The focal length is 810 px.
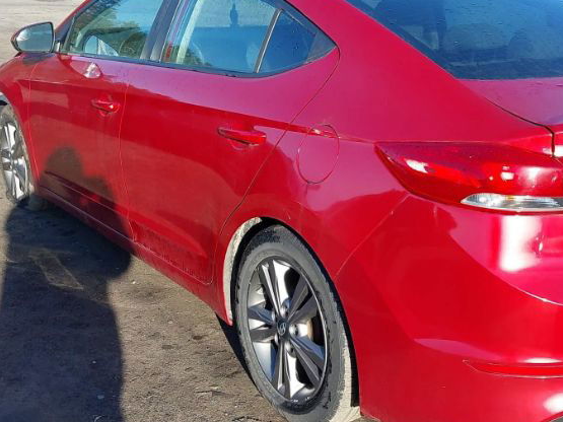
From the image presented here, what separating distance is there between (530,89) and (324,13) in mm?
852

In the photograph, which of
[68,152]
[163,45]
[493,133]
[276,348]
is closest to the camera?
[493,133]

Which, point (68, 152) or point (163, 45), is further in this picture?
point (68, 152)

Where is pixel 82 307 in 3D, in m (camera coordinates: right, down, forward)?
(-0.95, 0.46, 4.06)

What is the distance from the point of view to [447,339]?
231cm

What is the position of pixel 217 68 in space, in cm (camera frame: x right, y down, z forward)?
(-26, -58, 329)

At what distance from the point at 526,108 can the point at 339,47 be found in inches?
29.7

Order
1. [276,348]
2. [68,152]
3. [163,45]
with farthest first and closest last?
[68,152] → [163,45] → [276,348]

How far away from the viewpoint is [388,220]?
238cm

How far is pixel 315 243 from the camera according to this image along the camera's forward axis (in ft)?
8.63

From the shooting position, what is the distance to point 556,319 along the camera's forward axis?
7.11 feet

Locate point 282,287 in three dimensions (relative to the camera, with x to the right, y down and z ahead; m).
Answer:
(0.01, 0.27, 2.95)

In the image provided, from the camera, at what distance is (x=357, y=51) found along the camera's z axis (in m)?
2.70

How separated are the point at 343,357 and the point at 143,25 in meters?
2.04

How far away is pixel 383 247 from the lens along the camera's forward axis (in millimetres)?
2399

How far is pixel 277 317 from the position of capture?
300cm

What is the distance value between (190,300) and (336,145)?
182 centimetres

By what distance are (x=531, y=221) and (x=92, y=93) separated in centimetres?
259

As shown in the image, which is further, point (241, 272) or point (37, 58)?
point (37, 58)

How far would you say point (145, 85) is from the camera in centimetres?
365

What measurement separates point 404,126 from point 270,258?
0.81m

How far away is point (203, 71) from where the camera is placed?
3348 mm
